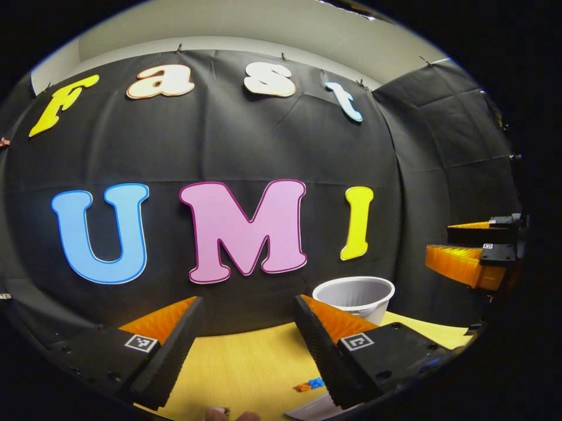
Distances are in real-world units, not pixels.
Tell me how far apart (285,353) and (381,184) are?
81.3cm

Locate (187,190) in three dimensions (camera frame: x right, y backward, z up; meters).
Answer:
(-0.227, -0.416, 0.057)

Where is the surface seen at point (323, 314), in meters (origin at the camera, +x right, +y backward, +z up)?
(0.032, -0.103, -0.076)

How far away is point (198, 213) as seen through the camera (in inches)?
16.87

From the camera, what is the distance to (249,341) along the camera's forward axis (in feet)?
1.516

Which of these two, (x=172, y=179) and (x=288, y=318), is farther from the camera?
(x=288, y=318)

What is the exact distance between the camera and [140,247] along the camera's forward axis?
1.177ft

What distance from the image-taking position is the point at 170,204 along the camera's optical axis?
0.400 meters

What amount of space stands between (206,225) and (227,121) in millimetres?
343

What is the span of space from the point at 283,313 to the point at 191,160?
0.615 meters

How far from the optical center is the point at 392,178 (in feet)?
2.597

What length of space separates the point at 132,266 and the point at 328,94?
100.4 centimetres

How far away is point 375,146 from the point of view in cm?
75.2

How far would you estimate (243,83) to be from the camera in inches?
19.63

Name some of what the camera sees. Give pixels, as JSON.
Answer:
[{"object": "yellow tabletop", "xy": [244, 368]}]

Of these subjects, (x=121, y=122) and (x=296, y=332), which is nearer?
(x=121, y=122)

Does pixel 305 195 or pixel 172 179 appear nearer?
pixel 172 179

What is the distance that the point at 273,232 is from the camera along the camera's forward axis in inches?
20.33
